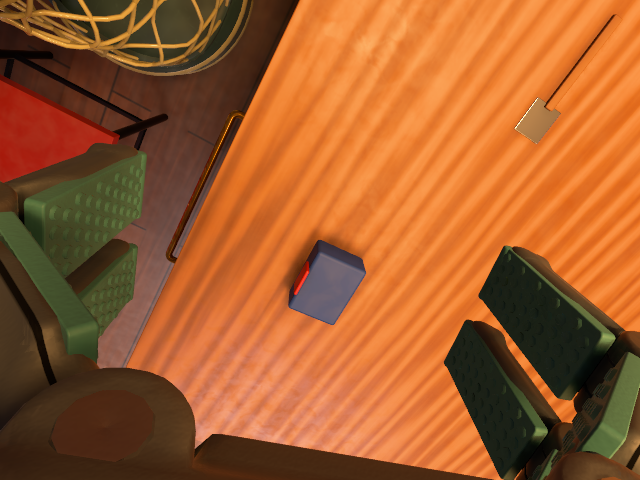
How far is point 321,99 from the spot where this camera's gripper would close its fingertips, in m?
0.50

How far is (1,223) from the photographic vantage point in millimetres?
61

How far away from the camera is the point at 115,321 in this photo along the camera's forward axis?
5.719 feet

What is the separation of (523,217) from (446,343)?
282 millimetres

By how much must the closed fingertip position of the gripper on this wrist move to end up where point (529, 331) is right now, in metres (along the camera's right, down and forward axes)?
(0.059, 0.015, -0.022)

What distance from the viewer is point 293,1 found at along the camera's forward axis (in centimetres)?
125.4

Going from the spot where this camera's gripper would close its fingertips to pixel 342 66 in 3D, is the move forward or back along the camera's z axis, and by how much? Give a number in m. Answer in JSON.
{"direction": "forward", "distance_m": 0.430}

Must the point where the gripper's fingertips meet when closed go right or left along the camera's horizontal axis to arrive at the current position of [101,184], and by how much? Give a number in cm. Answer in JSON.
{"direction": "left", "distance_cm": 4.8}

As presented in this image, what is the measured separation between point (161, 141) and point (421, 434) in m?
1.26

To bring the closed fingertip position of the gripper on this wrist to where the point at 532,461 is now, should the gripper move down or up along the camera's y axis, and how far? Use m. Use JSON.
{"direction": "down", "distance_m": 0.047}

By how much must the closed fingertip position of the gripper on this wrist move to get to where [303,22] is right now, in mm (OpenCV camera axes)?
(-21, -308, 406)

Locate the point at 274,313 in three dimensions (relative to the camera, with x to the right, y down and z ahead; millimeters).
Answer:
(-85, 137, 730)

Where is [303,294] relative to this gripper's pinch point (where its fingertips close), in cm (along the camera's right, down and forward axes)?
(-2.6, 8.1, 52.2)

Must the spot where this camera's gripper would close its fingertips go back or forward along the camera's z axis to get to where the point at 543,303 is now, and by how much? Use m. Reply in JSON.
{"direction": "back", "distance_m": 0.025}

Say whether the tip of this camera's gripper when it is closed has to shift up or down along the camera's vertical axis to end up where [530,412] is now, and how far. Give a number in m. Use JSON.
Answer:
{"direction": "down", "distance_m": 0.035}

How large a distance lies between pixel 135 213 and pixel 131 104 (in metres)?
1.47

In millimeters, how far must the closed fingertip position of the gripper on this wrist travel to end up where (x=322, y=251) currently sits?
496

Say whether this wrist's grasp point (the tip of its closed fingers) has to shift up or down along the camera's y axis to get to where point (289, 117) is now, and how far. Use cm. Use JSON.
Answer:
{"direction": "up", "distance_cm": 19.4}

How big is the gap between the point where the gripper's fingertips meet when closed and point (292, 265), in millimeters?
564

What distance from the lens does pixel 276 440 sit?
871 mm
